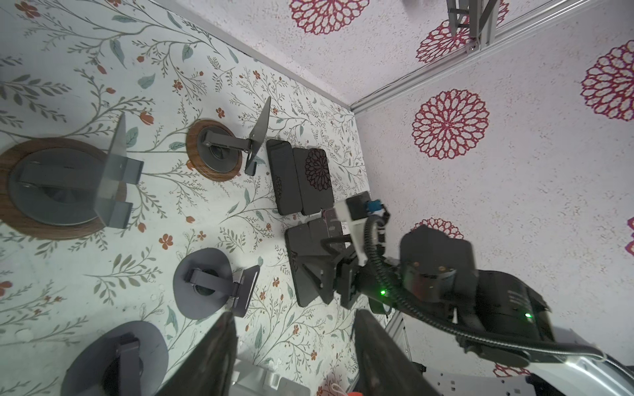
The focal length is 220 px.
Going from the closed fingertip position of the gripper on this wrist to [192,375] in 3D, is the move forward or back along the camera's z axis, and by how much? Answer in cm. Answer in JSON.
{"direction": "back", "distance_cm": 3.3}

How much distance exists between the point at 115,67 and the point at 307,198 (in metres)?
0.375

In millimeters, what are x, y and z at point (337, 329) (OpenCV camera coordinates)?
(91, 289, 511)

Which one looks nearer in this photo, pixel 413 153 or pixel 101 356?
pixel 101 356

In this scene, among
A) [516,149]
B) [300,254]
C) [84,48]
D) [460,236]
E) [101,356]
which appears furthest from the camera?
[460,236]

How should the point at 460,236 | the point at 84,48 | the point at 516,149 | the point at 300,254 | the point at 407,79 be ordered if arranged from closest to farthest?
the point at 84,48 → the point at 300,254 → the point at 516,149 → the point at 460,236 → the point at 407,79

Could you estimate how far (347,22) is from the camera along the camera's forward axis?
502 millimetres

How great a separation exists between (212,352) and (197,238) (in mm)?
264

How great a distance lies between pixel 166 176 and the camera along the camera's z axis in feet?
0.959

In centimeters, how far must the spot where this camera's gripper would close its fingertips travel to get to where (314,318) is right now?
41.2

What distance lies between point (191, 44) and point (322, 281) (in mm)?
406

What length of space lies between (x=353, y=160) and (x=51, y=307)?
73.2 centimetres

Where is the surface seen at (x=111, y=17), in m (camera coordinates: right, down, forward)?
(-0.234, -0.211, 0.278)

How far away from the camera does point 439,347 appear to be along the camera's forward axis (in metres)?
0.773

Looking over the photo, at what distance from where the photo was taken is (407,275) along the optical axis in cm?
23.1

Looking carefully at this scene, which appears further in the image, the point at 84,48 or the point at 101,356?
the point at 84,48

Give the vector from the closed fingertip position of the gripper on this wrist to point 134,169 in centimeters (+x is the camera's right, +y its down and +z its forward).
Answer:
(-16.9, -7.7, 13.7)

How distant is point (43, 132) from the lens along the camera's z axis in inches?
8.38

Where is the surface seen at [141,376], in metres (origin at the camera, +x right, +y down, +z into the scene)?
(-0.164, 0.178, 0.234)

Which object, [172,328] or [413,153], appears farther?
[413,153]

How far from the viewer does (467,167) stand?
0.700m

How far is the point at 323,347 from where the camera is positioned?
465mm

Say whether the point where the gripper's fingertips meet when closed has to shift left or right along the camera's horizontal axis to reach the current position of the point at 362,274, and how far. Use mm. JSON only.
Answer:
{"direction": "right", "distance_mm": 90}

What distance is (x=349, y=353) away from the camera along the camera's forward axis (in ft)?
1.748

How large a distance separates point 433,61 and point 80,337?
0.984 meters

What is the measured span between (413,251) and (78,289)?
0.333 m

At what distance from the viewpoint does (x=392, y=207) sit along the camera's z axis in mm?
848
